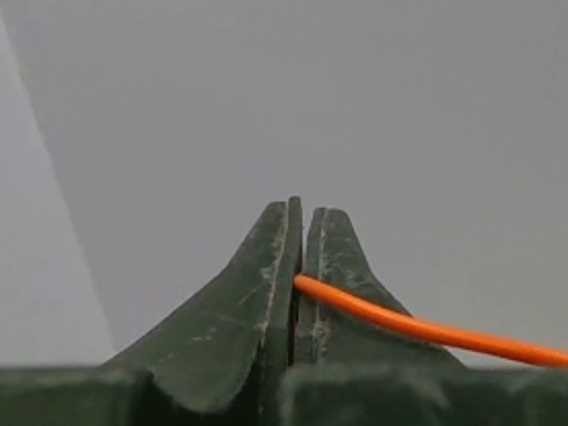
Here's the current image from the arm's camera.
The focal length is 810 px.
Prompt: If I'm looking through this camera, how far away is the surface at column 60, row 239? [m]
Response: ~0.774m

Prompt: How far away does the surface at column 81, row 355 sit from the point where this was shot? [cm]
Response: ~77.9cm

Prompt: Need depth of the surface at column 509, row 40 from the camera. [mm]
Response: ~703mm

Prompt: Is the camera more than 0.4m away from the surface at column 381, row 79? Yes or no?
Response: yes

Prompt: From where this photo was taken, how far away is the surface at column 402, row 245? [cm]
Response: ~79.7cm

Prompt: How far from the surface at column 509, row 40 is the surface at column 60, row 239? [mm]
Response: ~453mm

